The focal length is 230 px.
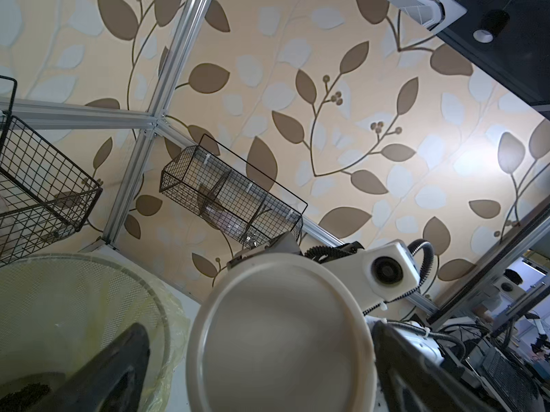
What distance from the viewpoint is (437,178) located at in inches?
25.21

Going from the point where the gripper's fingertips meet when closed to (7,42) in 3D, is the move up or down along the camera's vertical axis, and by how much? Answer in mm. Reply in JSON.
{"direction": "up", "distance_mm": 248}

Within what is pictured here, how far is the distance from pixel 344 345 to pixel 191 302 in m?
0.75

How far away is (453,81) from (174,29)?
683 millimetres

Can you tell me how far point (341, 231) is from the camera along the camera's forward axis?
27.62 inches

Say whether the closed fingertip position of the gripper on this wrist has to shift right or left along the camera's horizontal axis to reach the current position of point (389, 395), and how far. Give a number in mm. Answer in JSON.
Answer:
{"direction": "right", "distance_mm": 47}

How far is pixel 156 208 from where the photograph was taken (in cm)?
73.7

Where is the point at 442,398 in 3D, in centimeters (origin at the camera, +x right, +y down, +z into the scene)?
(4.5, 4.8, 6.4)

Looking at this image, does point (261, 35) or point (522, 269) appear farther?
point (522, 269)

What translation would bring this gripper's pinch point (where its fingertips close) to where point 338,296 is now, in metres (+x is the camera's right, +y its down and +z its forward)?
(0.036, -0.009, 0.019)

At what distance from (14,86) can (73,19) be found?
138mm

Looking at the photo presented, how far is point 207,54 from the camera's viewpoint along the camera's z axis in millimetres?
597

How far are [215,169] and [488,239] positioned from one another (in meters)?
0.79

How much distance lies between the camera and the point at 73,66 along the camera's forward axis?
368mm

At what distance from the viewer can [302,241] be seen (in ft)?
2.37

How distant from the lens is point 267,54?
588 millimetres

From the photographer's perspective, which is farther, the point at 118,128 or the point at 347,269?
the point at 118,128

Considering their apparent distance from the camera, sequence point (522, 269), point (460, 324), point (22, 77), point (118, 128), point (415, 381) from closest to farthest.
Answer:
point (415, 381)
point (22, 77)
point (118, 128)
point (522, 269)
point (460, 324)

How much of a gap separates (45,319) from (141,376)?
16.06 inches

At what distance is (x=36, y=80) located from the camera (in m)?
0.33

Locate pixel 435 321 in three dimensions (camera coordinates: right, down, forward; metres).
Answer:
(0.484, 0.329, 0.729)

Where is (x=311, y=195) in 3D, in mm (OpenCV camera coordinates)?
(105, -29, 679)

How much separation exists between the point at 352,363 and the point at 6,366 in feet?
1.75

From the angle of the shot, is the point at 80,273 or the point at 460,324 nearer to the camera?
the point at 80,273

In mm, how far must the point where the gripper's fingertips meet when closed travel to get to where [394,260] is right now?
144

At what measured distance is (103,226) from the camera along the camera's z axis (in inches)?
27.95

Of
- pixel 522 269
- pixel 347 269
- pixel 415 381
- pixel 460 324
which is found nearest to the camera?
pixel 415 381
